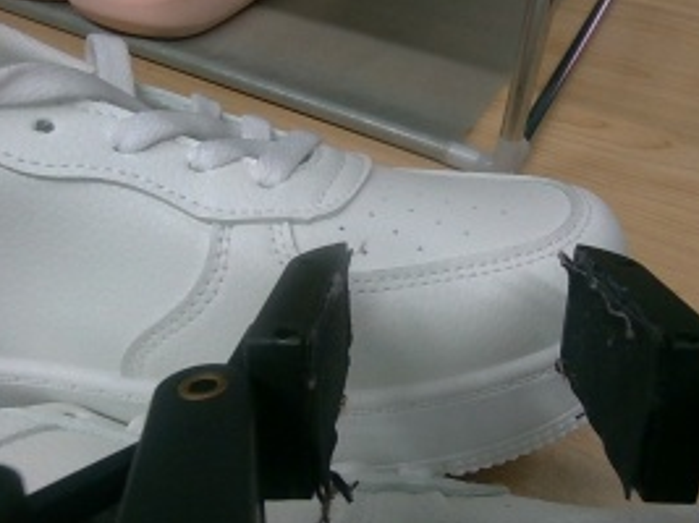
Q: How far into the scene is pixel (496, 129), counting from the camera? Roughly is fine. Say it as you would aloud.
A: twenty-eight centimetres
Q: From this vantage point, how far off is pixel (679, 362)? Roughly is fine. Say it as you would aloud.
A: seven centimetres
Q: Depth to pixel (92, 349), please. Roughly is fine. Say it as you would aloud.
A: fifteen centimetres
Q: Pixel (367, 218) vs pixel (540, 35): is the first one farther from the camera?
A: no
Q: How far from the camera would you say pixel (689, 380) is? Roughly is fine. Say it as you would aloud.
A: seven centimetres
